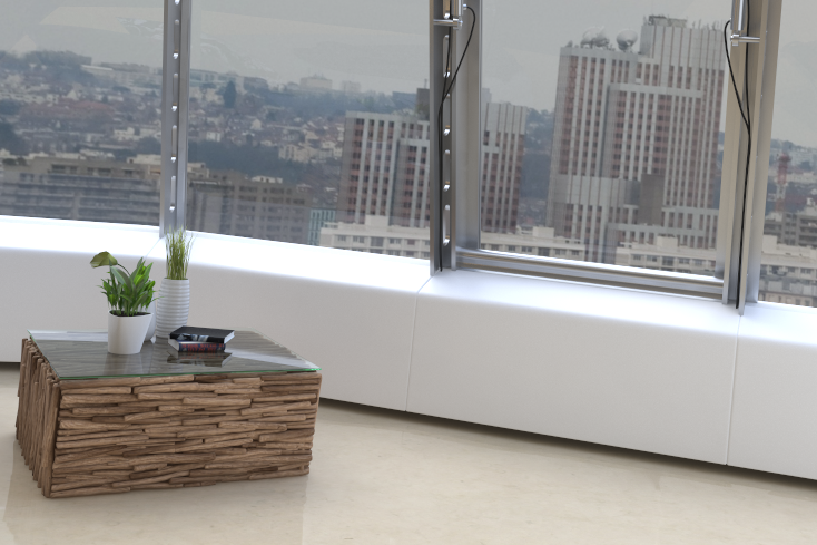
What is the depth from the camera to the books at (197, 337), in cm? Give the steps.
Edge pixels: (169, 334), (230, 340)
Actual size parallel to the image plane ≈ 25.4 cm
Size in pixels = √((230 − 169)² + (340 − 334)²) = 61 px
Focal length ≈ 990 px
Depth = focal length × actual size ÷ size in pixels = 990 × 25.4 ÷ 61 = 412.2 cm
